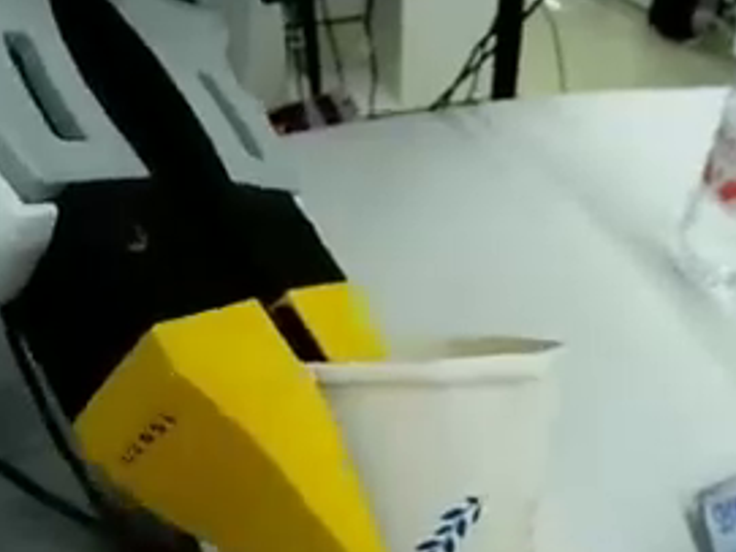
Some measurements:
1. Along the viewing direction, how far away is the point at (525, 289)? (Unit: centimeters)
34.5
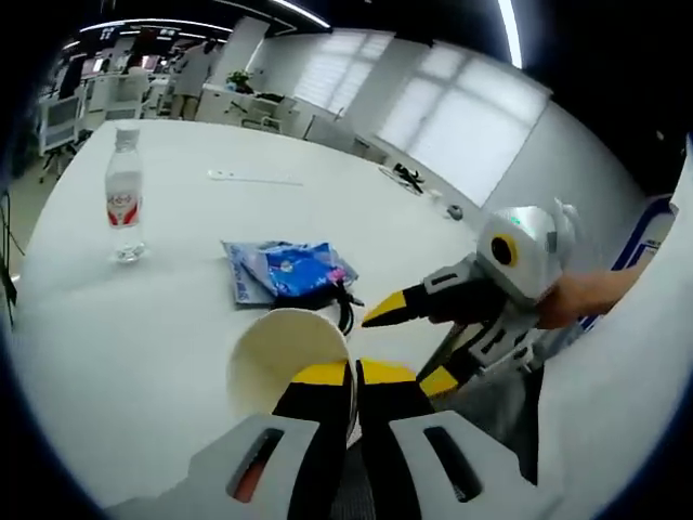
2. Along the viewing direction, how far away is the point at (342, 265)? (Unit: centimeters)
38.1
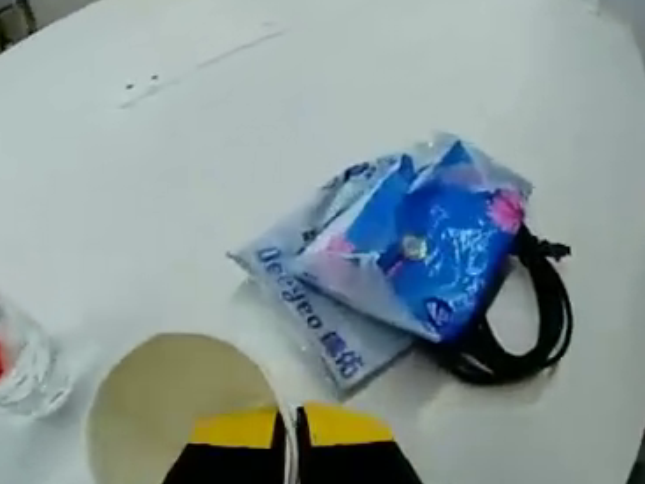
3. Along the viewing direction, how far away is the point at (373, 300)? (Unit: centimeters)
18.9
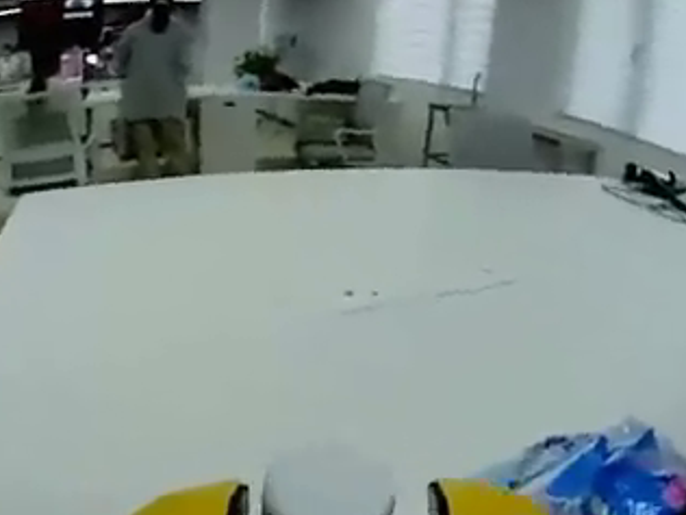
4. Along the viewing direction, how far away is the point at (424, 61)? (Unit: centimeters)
372.8
